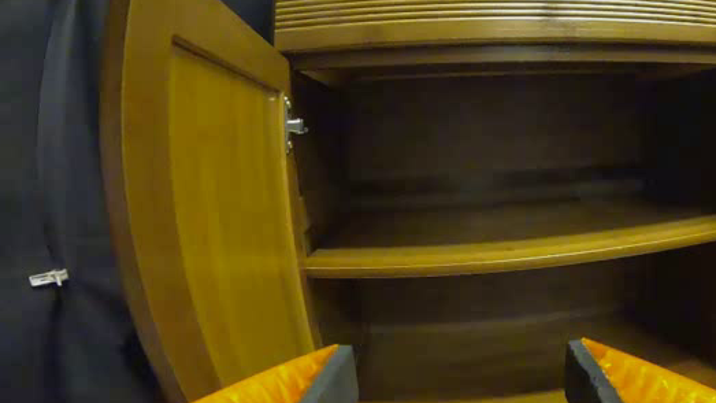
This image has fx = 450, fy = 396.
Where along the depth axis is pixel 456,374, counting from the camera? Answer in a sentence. The picture puts pixel 456,374 at a depth of 63.8 centimetres.
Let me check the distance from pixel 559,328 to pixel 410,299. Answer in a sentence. The actual distance between pixel 559,328 and pixel 410,299 is close to 28.7 centimetres.
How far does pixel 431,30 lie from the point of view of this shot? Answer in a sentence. The z-distance from the camera to pixel 431,30 is 36.0 centimetres.
